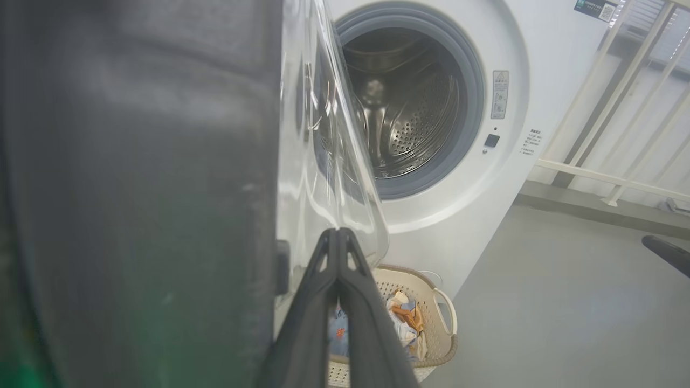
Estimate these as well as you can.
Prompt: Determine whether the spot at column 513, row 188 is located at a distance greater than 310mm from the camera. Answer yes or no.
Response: yes

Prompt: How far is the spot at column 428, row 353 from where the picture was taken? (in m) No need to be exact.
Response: Looking through the camera, the spot at column 428, row 353 is about 0.52m away.

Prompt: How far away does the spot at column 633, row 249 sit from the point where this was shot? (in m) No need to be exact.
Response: In camera coordinates, the spot at column 633, row 249 has a depth of 1.11m.

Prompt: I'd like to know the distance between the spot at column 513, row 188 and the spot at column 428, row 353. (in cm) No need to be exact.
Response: The straight-line distance between the spot at column 513, row 188 and the spot at column 428, row 353 is 36cm.

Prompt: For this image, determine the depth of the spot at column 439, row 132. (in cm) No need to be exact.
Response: From where the picture was taken, the spot at column 439, row 132 is about 50cm away.

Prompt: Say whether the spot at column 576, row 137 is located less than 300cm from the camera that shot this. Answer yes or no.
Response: yes

